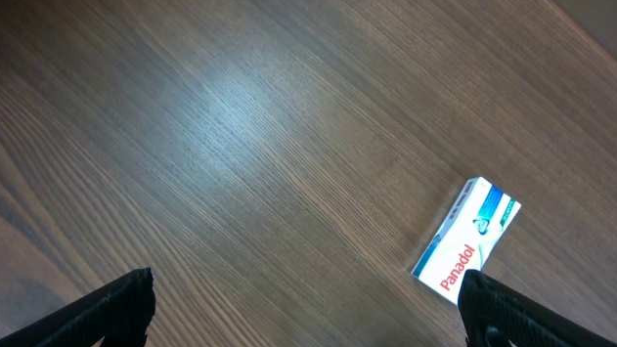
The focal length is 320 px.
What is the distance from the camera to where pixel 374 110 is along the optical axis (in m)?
0.34

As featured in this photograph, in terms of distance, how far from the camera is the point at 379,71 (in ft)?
1.16

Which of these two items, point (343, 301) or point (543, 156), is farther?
point (543, 156)

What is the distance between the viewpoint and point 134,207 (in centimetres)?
31.1

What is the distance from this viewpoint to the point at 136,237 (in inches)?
12.08

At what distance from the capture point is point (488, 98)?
359 mm

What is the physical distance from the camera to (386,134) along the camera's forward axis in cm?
34.2

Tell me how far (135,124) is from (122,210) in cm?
8.8

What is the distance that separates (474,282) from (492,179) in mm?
302

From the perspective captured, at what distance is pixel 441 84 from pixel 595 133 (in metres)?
0.19

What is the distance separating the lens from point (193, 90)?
13.08 inches

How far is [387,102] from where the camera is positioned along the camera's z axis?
34.8 centimetres

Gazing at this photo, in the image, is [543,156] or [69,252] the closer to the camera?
[69,252]

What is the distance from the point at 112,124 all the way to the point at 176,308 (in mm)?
194

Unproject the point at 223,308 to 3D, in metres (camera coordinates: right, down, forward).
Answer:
(-0.082, 0.129, 0.304)

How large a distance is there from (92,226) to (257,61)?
235mm

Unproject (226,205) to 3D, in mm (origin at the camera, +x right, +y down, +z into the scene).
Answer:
(-82, 32, 318)

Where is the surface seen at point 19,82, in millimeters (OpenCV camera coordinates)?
(-294, -93, 319)

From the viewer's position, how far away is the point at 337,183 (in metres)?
0.33

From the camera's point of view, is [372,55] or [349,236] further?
[372,55]

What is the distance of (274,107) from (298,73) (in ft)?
0.15
